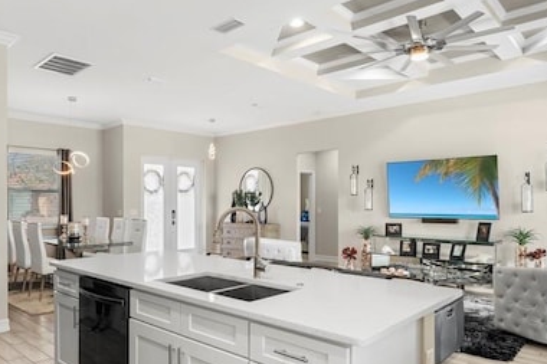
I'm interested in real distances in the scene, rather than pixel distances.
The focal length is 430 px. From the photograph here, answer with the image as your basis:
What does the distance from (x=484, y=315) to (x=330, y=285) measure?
3.49m

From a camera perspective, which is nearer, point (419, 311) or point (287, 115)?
point (419, 311)

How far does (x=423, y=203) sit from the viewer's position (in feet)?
21.8

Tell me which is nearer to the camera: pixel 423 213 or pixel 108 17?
pixel 108 17

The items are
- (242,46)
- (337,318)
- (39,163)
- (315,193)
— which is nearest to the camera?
(337,318)

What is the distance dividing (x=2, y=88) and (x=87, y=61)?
1.00m

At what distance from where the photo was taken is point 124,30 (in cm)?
406

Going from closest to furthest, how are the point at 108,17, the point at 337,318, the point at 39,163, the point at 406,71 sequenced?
1. the point at 337,318
2. the point at 108,17
3. the point at 406,71
4. the point at 39,163

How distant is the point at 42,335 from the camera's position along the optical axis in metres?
4.00

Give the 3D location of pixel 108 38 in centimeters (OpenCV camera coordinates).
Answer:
(-164, -141, 422)

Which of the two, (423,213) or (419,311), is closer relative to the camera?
(419,311)

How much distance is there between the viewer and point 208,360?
6.04 feet

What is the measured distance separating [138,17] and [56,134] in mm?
4863

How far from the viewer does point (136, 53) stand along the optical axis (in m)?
4.66

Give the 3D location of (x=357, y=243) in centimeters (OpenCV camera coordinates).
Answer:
(138, 105, 733)

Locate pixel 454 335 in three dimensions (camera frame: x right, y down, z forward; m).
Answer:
(1.51, 1.31, 3.73)

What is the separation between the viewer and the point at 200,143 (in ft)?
31.2

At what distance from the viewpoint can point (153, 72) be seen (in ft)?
17.4

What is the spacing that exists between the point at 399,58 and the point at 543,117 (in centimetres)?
208

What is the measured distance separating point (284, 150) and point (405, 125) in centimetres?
243

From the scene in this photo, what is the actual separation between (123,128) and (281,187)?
3.25m

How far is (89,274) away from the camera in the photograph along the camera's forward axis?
2.51 meters

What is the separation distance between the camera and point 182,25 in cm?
398
